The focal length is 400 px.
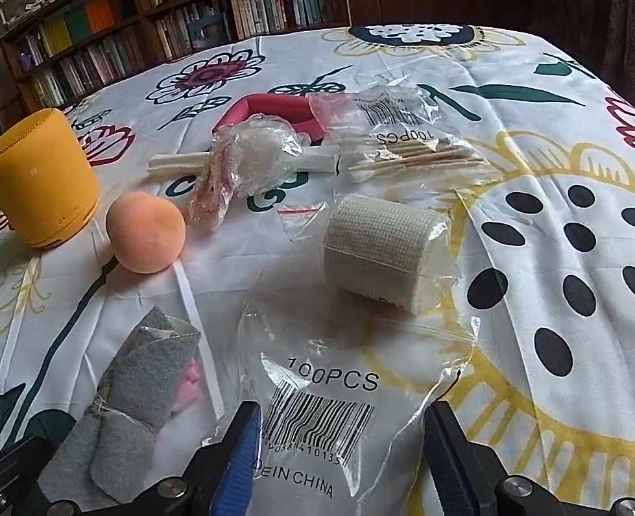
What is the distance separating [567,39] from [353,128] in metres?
1.498

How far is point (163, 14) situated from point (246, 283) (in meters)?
1.701

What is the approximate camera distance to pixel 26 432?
138mm

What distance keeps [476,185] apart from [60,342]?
23.1cm

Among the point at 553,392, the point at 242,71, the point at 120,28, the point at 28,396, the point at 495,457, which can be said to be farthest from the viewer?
the point at 120,28

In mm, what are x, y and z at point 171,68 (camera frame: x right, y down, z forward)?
(-212, -276, 503)

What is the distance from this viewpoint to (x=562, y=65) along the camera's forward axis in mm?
334

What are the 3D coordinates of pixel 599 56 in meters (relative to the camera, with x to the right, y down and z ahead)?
(0.952, -0.753, 1.013)

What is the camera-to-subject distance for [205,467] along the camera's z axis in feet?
0.271

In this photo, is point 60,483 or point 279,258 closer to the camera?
point 60,483

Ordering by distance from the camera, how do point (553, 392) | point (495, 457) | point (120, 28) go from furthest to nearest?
1. point (120, 28)
2. point (553, 392)
3. point (495, 457)

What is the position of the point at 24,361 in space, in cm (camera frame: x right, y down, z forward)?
(-16.1, 4.9, 16.8)

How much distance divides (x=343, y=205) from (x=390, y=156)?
79mm

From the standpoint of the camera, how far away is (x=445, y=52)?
1.213 feet

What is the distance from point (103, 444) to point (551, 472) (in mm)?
144

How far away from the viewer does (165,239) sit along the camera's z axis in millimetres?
182

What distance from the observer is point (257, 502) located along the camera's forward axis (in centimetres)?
10.8

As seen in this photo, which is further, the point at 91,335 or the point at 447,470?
the point at 91,335

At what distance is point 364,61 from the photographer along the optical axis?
36.8 centimetres

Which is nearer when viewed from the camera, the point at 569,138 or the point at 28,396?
the point at 28,396

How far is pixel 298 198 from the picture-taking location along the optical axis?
0.211m

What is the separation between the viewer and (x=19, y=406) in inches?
5.86

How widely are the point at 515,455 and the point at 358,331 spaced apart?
0.072 meters
